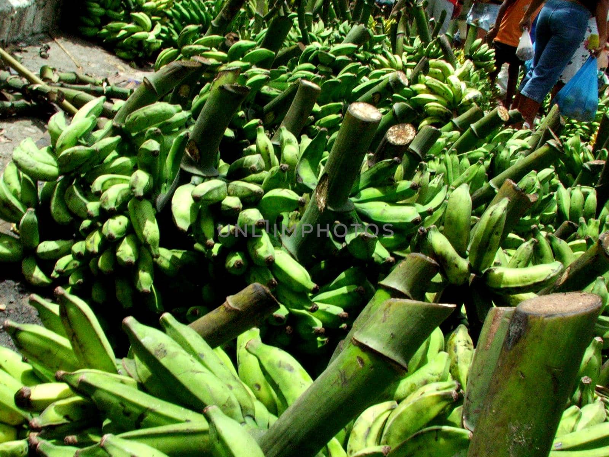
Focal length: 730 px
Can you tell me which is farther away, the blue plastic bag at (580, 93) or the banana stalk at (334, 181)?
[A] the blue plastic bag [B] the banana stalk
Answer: [A] the blue plastic bag
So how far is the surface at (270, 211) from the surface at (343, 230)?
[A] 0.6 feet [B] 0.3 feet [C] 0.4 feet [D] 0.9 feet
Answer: [A] 0.6 feet
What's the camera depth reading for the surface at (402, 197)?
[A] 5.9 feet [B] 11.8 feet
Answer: [A] 5.9 feet
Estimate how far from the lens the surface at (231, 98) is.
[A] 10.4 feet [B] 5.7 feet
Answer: [B] 5.7 feet
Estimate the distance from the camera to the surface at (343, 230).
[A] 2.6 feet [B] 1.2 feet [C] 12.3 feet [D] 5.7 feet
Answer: [D] 5.7 feet
